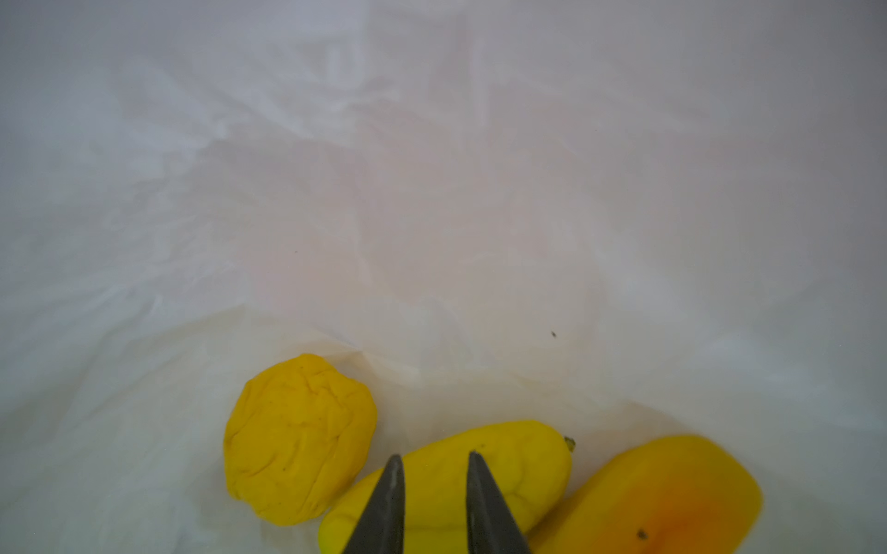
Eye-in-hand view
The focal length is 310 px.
Viewed from the camera, which direction does the orange-yellow fruit at <300, 428> move if it trades places with the yellow oblong fruit at <525, 451>: left or right?
[a] left
[b] right
-> [b]
If a scanner moves across this frame left to right, which of the yellow oblong fruit at <525, 451> or the orange-yellow fruit at <300, 428> gets scanned earlier?
[a] the orange-yellow fruit
[b] the yellow oblong fruit
-> [a]
